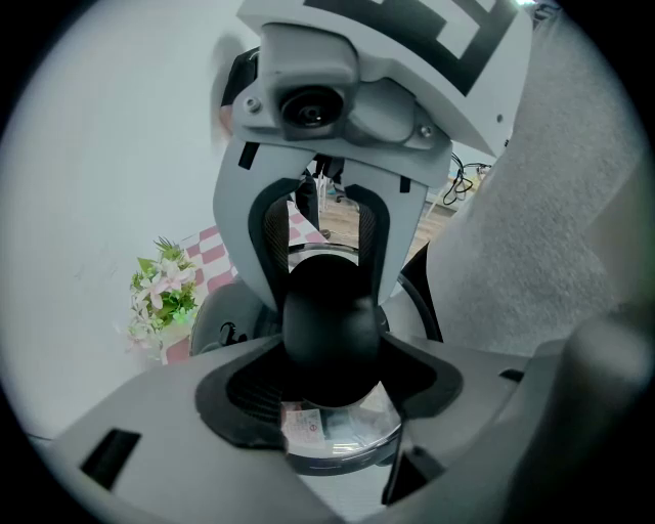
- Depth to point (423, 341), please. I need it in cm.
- 6.7 cm or so.
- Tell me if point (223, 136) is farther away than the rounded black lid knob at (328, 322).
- Yes
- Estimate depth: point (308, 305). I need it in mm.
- Somewhere near 91 mm.
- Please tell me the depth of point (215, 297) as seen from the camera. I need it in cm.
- Around 11.9 cm.
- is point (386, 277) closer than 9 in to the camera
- Yes
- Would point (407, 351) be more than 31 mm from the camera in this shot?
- Yes
